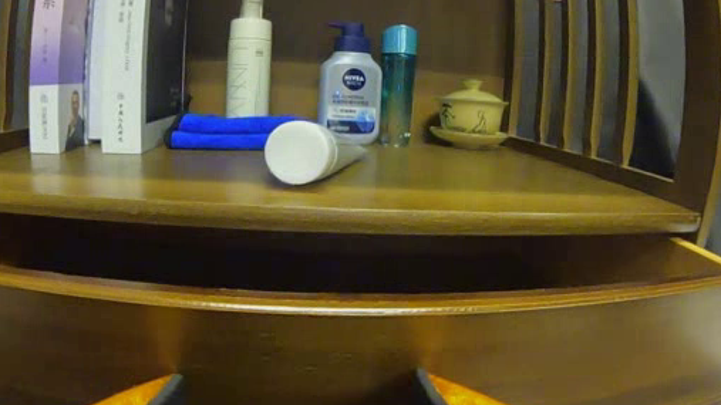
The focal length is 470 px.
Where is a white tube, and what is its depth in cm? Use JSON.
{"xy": [310, 151], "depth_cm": 24.9}
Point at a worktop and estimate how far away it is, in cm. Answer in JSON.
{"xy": [266, 196], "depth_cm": 23.6}
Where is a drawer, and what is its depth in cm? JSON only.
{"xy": [295, 338], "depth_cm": 13.4}
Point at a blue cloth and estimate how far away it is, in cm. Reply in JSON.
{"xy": [226, 127], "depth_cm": 38.6}
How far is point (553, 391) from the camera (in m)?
0.144
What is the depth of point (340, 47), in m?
0.436
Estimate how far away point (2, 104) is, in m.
0.341
